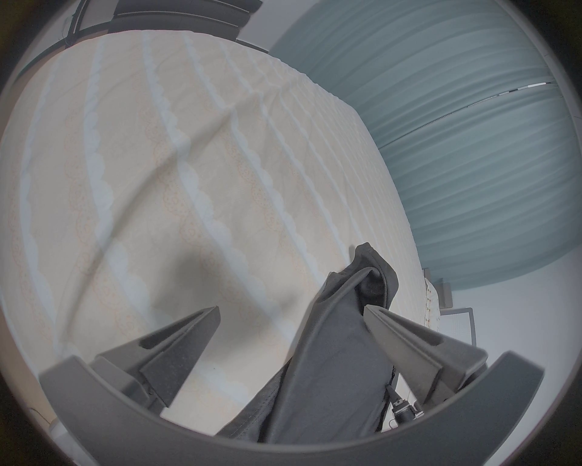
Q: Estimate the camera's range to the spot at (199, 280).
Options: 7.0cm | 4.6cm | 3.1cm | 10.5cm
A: 10.5cm
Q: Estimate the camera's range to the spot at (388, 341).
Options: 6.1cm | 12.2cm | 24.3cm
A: 6.1cm
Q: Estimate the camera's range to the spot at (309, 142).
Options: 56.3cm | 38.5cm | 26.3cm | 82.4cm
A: 26.3cm
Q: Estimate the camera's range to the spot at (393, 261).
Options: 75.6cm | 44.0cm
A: 44.0cm
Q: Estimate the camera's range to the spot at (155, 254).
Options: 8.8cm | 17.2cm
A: 8.8cm
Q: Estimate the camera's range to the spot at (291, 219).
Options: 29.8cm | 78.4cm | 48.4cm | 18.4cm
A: 18.4cm
